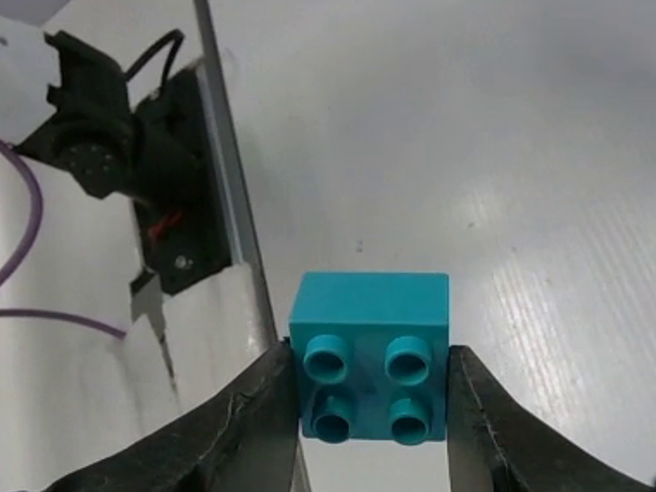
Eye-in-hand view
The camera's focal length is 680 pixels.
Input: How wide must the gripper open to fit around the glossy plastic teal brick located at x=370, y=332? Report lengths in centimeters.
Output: 2.9cm.
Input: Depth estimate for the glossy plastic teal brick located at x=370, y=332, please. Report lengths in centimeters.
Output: 13.2cm.
